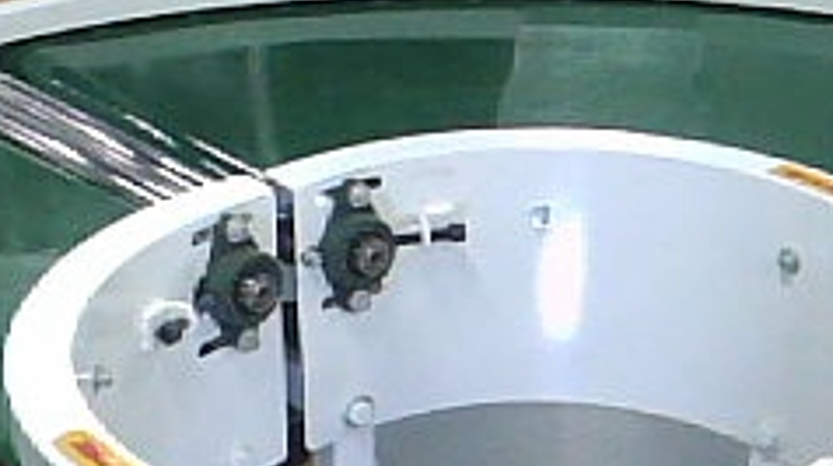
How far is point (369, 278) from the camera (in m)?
1.329
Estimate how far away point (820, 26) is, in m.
1.756
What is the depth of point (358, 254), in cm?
129.5
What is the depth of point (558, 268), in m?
1.385
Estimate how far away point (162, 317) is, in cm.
119.5
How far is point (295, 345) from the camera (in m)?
1.345
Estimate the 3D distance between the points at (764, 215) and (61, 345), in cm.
53.9
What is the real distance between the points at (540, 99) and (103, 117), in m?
0.395
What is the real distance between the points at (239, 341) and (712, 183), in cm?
37.7
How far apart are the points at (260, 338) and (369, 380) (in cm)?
12.5
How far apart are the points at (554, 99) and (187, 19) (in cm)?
41.6
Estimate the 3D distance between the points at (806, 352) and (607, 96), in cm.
37.8
